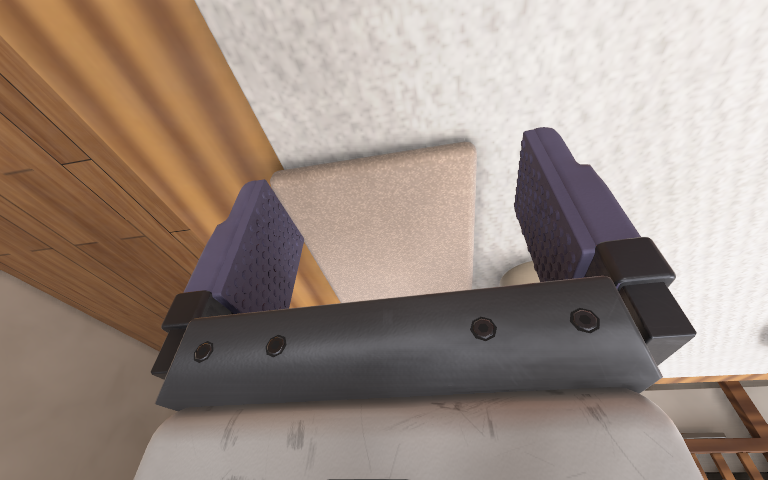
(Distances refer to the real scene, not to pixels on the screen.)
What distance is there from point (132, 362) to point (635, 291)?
10.245 feet

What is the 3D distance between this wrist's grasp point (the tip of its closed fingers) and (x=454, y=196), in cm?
13.3

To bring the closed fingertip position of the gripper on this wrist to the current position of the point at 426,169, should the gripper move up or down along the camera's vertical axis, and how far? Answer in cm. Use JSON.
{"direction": "up", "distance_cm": 3.2}

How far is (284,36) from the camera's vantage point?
7.22 inches

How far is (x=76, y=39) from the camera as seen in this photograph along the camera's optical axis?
0.630 ft

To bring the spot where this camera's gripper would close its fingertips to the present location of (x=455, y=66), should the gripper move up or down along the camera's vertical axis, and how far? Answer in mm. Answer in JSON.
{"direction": "up", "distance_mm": 87}

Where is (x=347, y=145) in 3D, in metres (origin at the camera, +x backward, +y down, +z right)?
(-0.238, -0.071, -0.027)

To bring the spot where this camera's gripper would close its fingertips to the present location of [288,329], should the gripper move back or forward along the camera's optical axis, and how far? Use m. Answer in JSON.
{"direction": "back", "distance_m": 0.060}

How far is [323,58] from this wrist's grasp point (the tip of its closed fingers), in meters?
0.117

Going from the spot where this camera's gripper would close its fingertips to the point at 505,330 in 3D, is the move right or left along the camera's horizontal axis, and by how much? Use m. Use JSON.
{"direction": "right", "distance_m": 0.018}

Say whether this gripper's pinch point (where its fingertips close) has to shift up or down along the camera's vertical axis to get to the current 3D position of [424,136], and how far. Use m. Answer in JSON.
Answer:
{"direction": "up", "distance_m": 0.056}

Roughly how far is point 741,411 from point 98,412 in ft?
10.684

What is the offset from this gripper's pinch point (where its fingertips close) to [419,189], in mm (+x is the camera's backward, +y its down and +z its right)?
(-117, -20, 23)

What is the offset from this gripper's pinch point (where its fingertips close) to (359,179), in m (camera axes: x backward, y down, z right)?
(-0.110, -0.027, -0.023)

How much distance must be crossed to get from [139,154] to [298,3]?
0.181 meters

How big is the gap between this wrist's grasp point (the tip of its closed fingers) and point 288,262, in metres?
0.053

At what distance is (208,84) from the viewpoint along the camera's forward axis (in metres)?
0.212

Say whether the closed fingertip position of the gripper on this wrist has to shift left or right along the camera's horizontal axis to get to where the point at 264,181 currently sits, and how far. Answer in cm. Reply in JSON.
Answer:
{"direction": "left", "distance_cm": 5.1}

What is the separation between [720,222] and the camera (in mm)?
297

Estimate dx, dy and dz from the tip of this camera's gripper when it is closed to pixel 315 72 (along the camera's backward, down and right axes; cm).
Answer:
(-6.8, -8.5, -4.7)
